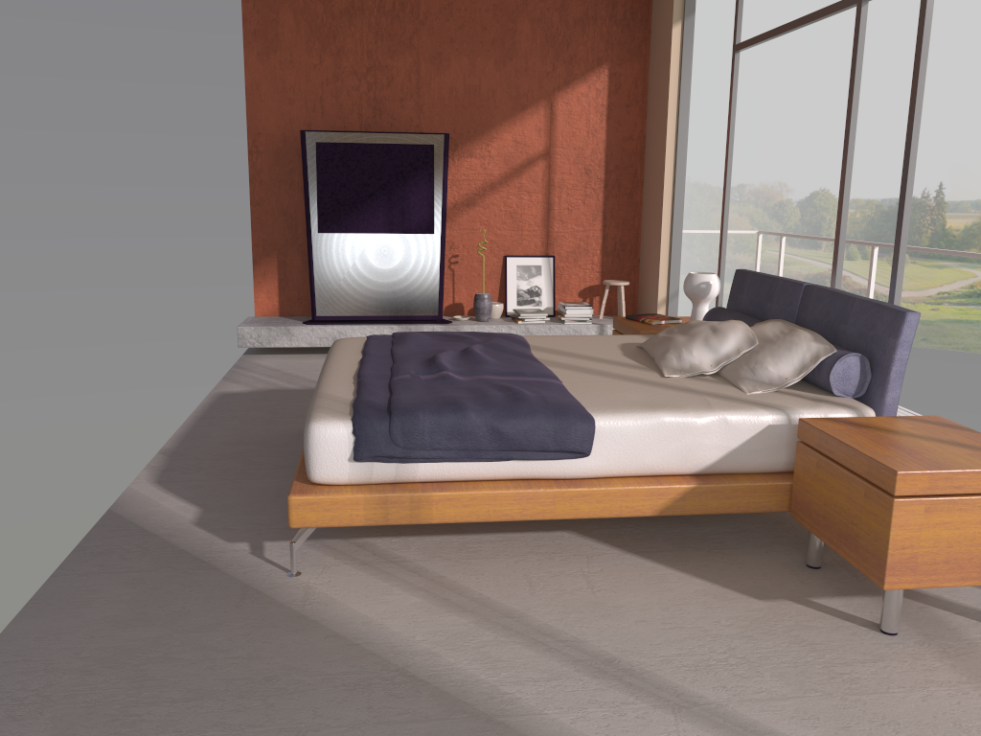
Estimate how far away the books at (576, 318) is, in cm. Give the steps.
Edges: (560, 319), (592, 318)
True size ≈ 27.7 cm
Size in the image = sqrt((592 - 560)^2 + (319 - 318)^2) = 32 px
Focal length ≈ 850 px
Distance from the camera = focal length * true size / size in the image = 850 * 27.7 / 32 = 735.8 cm
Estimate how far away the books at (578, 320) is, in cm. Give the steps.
Edges: (561, 320), (592, 320)
True size ≈ 27.4 cm
Size in the image = 592 - 561 = 31 px
Distance from the camera = focal length * true size / size in the image = 850 * 27.4 / 31 = 751.3 cm
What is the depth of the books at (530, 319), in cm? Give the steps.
Edges: (513, 320), (548, 319)
True size ≈ 31.0 cm
Size in the image = sqrt((548 - 513)^2 + (320 - 319)^2) = 35 px
Distance from the camera = focal length * true size / size in the image = 850 * 31.0 / 35 = 752.9 cm
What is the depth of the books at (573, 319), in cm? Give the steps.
Edges: (560, 319), (592, 320)
True size ≈ 27.7 cm
Size in the image = sqrt((592 - 560)^2 + (320 - 319)^2) = 32 px
Distance from the camera = focal length * true size / size in the image = 850 * 27.7 / 32 = 735.8 cm
